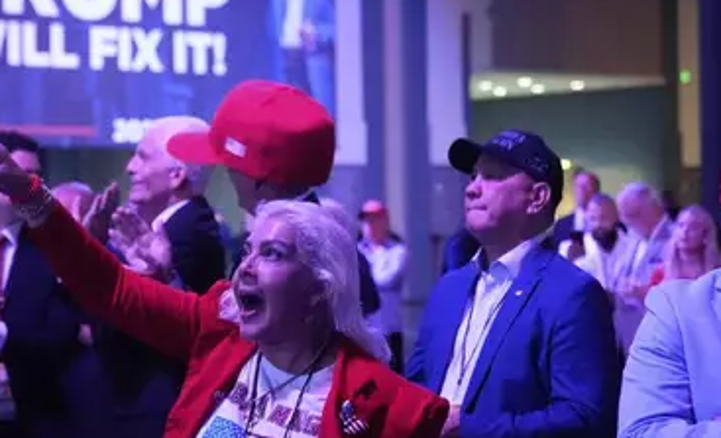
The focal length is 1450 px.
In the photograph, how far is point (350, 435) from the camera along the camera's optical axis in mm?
2352

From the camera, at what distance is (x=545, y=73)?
17052 millimetres

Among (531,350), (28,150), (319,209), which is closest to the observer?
(319,209)

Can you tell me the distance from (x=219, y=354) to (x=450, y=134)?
45.0 feet

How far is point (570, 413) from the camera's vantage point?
2.94 meters

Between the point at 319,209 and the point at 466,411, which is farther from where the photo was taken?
the point at 466,411

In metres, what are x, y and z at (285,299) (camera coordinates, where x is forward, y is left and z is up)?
(2.42, 0.13, -0.14)

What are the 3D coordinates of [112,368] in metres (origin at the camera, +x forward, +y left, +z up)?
(3.83, 0.66, -0.40)

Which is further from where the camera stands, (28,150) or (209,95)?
(209,95)

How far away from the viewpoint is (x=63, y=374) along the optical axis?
12.7ft

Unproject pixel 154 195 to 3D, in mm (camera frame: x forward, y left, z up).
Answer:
(3772, 539, 62)

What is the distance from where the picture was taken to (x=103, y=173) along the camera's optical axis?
51.9ft

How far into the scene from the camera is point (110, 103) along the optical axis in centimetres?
1346

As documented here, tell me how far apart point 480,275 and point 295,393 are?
0.94m

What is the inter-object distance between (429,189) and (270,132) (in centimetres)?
1283

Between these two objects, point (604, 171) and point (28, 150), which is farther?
point (604, 171)

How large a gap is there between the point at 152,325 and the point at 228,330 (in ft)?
0.56

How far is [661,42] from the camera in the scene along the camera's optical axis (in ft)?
59.0

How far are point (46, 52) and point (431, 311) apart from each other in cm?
1039

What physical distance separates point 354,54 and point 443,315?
1247cm

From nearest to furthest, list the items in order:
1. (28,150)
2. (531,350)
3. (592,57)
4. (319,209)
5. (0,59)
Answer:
(319,209)
(531,350)
(28,150)
(0,59)
(592,57)

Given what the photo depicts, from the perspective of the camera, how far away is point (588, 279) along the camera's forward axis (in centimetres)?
312

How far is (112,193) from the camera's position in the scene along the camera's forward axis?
3373mm
